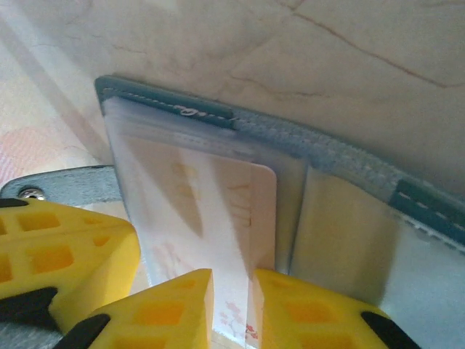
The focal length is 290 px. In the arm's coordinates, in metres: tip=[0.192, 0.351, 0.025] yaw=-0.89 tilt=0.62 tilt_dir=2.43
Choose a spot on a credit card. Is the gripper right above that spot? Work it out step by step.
Credit card: at (218, 218)
Spot straight below the gripper: (238, 276)
Error right in the picture: about -0.007 m
Error up in the picture: about 0.023 m
Picture right, in the arm's axes = (cos(yaw), sin(yaw)) = (cos(-0.89), sin(-0.89)) = (0.629, -0.777)
Picture up, in the arm's axes = (-sin(yaw), cos(yaw)) = (0.777, 0.629)
Move = error right * picture right + error up * picture up = -0.007 * (0.629, -0.777) + 0.023 * (0.777, 0.629) = (0.013, 0.020) m
Target = tip + move = (0.192, 0.351) + (0.013, 0.020) = (0.205, 0.371) m
Distance to move = sqrt(0.013^2 + 0.020^2) = 0.024 m
Lined up (within 0.02 m)? 0.024 >= 0.02, so no
